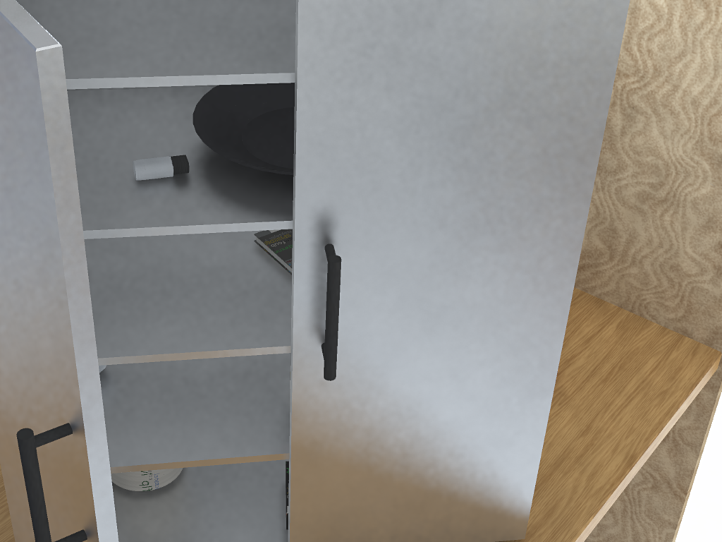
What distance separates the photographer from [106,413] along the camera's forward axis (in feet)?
3.743

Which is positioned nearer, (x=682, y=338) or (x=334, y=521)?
(x=334, y=521)

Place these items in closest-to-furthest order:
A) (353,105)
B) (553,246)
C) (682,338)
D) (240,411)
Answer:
(353,105)
(553,246)
(240,411)
(682,338)

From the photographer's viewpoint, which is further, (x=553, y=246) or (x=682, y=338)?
(x=682, y=338)

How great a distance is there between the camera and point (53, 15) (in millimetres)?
934

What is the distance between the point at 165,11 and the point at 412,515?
0.552 m

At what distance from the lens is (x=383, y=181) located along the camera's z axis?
3.031 feet

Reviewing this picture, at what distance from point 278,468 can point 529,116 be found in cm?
54.7

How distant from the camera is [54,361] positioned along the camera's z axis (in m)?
0.750

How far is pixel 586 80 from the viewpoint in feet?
2.947

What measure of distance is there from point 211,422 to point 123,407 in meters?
0.090

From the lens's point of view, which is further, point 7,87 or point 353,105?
point 353,105

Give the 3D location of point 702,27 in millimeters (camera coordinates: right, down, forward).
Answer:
(386, -275, 1303)

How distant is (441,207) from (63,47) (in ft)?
1.061

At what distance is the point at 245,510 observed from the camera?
1.224 meters

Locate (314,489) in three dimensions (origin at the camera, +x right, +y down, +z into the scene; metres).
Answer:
(-0.046, 0.212, 1.122)

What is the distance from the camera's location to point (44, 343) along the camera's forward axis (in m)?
0.760

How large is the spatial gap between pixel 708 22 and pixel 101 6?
0.699 metres

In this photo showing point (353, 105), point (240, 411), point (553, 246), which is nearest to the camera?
point (353, 105)

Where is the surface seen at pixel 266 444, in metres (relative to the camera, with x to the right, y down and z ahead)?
(-0.092, 0.168, 1.117)

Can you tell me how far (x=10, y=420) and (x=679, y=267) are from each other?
879mm

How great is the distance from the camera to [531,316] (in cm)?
103.4

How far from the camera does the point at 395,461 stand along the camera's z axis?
111.6cm
